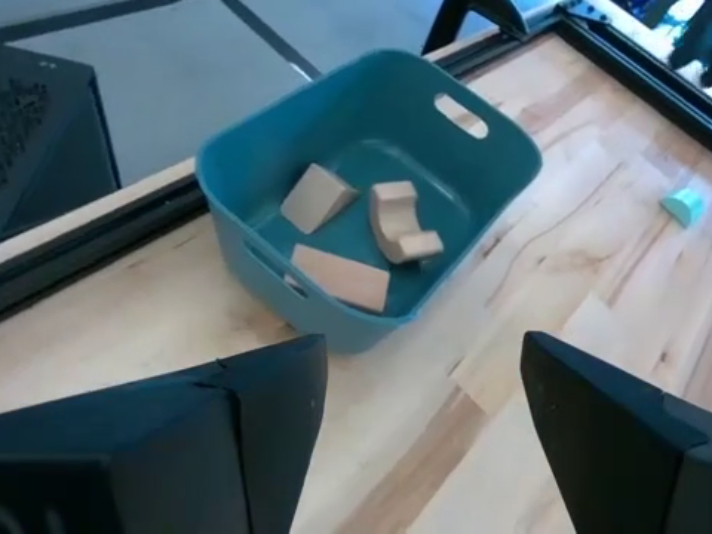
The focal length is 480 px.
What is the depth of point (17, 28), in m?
1.449
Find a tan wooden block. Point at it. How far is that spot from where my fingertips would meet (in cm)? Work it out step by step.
Where the fingertips would meet: pixel (424, 356), depth ≈ 11.0 cm
Tan wooden block: pixel (321, 195), depth ≈ 32.9 cm
Ahead = object depth - fingertip depth = 32.9 - 11.0 = 21.9 cm
Right of the fingertips ≈ -5.0 cm
Down from the fingertips ≈ -7.2 cm
Total distance = sqrt(ahead^2 + right^2 + down^2) = sqrt(21.9^2 + (-5.0)^2 + (-7.2)^2) = 23.6 cm
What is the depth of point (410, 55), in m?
0.346
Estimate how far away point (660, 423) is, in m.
0.064
